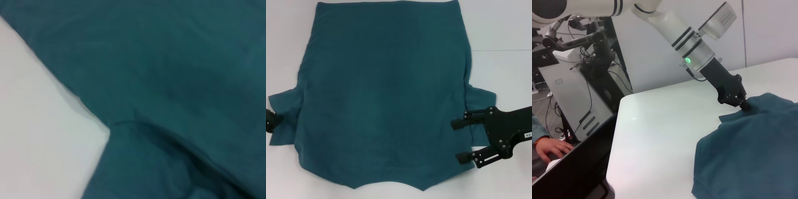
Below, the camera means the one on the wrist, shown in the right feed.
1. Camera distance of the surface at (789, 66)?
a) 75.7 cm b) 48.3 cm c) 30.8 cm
a
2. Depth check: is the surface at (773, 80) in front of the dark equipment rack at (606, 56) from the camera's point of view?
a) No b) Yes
b
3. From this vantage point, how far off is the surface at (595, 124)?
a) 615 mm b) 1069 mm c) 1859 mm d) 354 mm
c
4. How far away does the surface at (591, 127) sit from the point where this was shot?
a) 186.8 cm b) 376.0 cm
a
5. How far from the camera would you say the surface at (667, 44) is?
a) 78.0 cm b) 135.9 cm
a
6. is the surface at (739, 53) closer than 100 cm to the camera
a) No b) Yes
b
